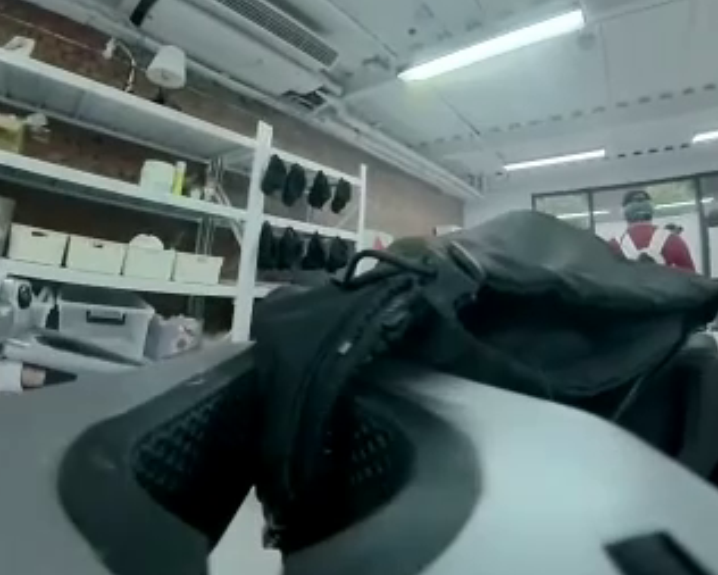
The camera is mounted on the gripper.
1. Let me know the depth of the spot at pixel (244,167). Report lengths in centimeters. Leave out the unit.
241.9
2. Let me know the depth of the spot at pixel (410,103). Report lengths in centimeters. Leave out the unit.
334.3
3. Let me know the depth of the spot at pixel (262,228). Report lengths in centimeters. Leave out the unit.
195.4
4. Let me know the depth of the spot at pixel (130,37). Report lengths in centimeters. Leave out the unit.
152.4
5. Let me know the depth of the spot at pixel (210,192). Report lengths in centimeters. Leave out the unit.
190.9
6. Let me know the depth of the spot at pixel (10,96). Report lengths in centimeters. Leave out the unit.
108.9
